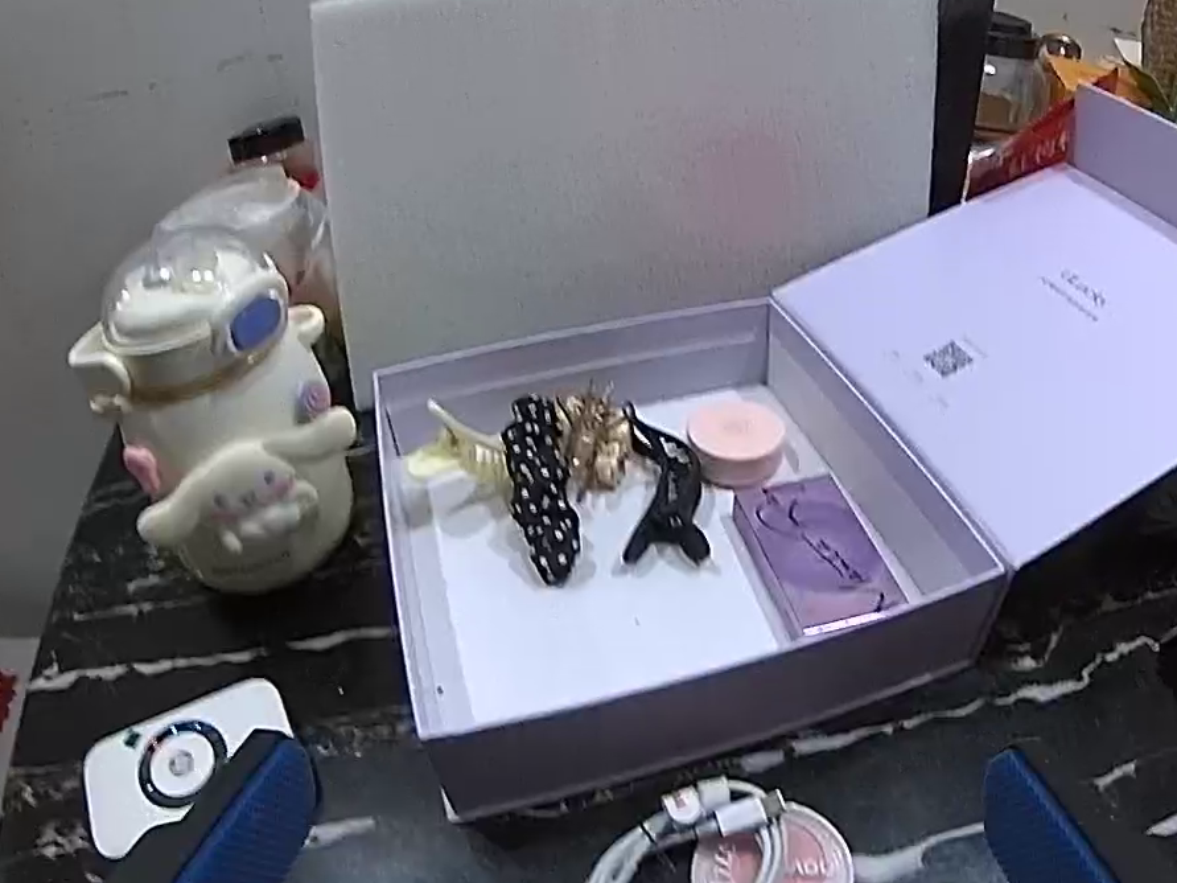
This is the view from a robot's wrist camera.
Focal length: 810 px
[request] To move the lid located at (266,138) onto the spot of the round pink compact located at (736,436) by the shortest path, which way does it go in the image, left or right?
[reply] Right
[request] With the camera looking straight north, which compass direction, west or east, leads from the round pink compact toward the lid?
[reply] West
[request] If you convert top-origin pixel y to y-up coordinates using y' = height - y, which has the smaller y', the lid or the round pink compact?
[reply] The round pink compact
[request] Ranking the objects by how close they appear to the image's bottom edge, closest first, does the round pink compact rank above the lid?
[reply] Yes
